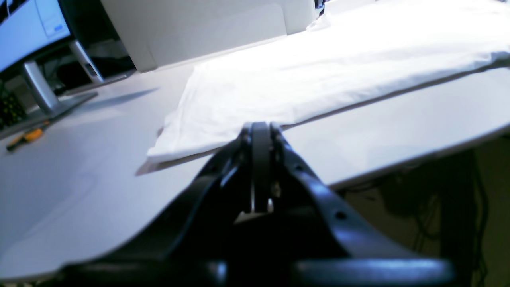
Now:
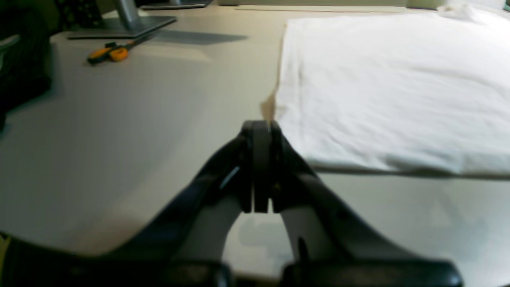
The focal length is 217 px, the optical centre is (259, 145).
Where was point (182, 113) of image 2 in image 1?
[86, 159]
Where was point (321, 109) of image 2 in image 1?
[200, 115]
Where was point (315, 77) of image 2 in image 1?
[203, 96]
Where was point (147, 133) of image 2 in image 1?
[49, 186]
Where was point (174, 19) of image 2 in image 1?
[95, 93]
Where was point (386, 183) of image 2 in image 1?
hidden
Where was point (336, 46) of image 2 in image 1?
[225, 71]
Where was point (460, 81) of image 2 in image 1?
[310, 66]
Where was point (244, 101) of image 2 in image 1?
[142, 132]
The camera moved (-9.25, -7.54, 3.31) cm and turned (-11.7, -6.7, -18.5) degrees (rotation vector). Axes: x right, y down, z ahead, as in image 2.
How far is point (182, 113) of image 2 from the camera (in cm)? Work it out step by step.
In image 1: (86, 159)
Lens distortion: small
With the camera's turn undone = (86, 159) rotated by (11.7, 6.7, 18.5) degrees = (130, 67)
Parallax in x = 130 - 182 = -52 px
Pixels from centre = 130 - 259 = -129 px
Depth = (focal length * move right - pixels from centre * move ahead) / parallax = (217 * (-9.25) - (-129) * 3.31) / (-52) = (-2007.25 - (-426.99)) / (-52) = -1580.26 / (-52) = 30.4 cm
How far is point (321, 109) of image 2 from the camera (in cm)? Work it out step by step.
In image 1: (200, 115)
Lens distortion: small
With the camera's turn undone = (200, 115) rotated by (11.7, 6.7, 18.5) degrees = (244, 56)
Parallax in x = 244 - 321 = -77 px
Pixels from centre = 244 - 259 = -15 px
Depth = (focal length * move right - pixels from centre * move ahead) / parallax = (217 * (-9.25) - (-15) * 3.31) / (-77) = (-2007.25 - (-49.65)) / (-77) = -1957.6 / (-77) = 25.4 cm
